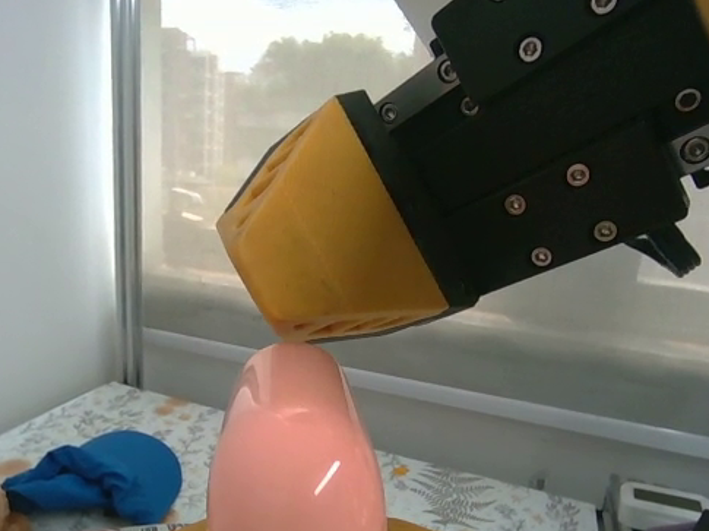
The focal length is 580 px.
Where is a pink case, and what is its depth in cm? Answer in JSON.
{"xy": [296, 503], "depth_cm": 6.2}
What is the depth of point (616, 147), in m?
0.126
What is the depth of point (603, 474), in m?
0.766
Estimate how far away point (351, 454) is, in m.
0.068
